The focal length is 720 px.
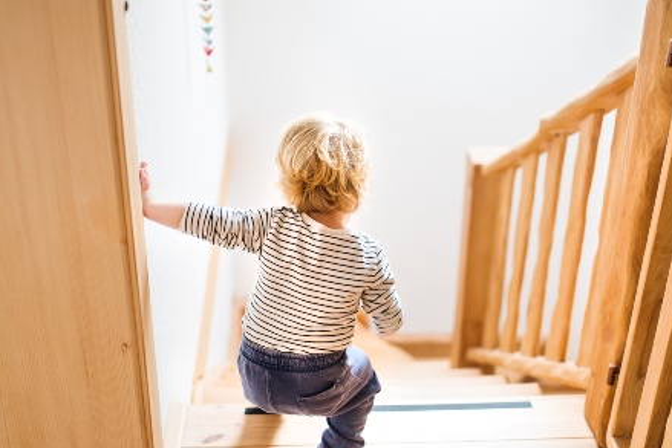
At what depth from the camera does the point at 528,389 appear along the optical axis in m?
2.30

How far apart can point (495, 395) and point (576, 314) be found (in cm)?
224

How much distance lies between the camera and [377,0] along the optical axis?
3.67m

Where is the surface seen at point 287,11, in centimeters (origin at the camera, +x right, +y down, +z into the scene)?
(-24, -107, 367)

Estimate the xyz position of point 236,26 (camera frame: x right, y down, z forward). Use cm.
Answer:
(-50, -99, 368)

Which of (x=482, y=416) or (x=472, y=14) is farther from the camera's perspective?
(x=472, y=14)

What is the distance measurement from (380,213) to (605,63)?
58.6 inches

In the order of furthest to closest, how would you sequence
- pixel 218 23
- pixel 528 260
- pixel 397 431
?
1. pixel 528 260
2. pixel 218 23
3. pixel 397 431

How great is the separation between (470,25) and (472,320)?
5.15 ft

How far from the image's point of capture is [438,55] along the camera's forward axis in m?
3.79

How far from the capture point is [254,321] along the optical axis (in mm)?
1503

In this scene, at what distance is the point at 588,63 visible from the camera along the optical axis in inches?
149

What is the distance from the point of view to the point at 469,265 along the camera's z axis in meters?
3.05

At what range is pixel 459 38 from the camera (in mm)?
3749

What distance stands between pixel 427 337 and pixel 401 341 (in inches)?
6.8

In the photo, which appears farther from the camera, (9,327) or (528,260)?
(528,260)

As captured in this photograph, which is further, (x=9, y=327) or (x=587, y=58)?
(x=587, y=58)

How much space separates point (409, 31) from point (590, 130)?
6.61 ft

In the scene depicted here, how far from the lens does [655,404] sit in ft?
4.57

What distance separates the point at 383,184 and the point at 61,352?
2977 mm

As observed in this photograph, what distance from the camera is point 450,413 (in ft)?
6.05

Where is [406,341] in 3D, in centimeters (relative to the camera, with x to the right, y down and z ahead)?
(43, 72, 437)

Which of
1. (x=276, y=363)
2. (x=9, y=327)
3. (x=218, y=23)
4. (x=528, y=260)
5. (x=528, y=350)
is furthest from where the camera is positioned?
(x=528, y=260)
